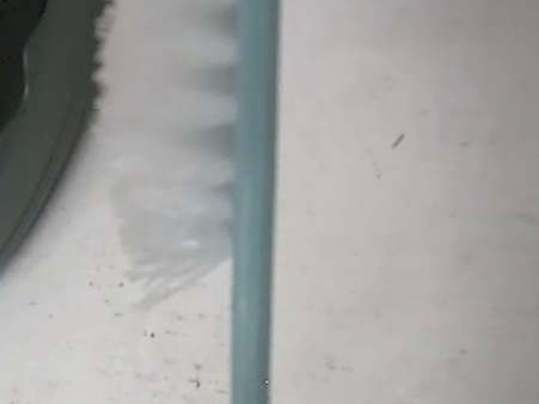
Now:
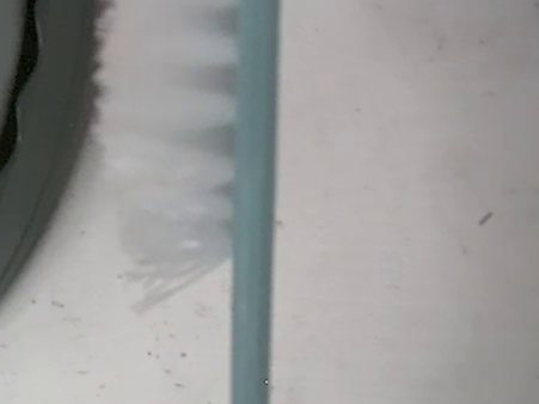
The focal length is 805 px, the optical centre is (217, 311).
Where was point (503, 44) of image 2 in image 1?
out of view
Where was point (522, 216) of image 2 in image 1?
[432, 138]
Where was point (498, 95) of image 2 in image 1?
[411, 12]
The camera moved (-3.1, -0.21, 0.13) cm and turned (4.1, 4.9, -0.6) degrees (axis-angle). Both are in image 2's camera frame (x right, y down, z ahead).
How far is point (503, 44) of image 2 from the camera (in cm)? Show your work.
Same point in image 1: out of view, so can't triangulate
Depth ≈ 15.7 cm
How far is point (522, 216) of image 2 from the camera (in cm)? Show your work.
Same point in image 1: (432, 138)
Lens distortion: small, but non-square pixels can throw off triangulation
Depth ≈ 15.4 cm
